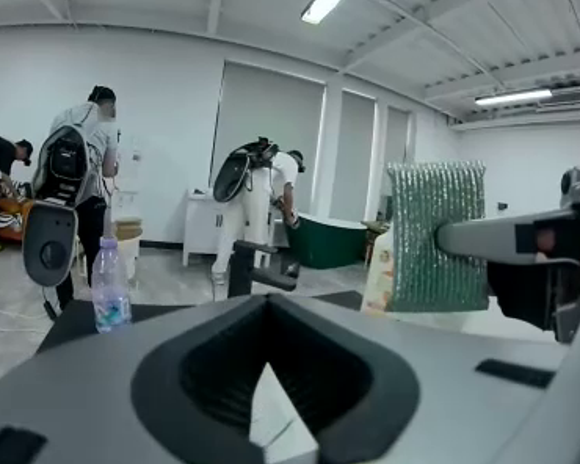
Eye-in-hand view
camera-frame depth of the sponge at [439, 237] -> 0.18 metres
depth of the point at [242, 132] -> 2.83 metres
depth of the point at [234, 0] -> 1.66 metres
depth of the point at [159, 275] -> 2.10 metres
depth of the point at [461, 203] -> 0.18 metres
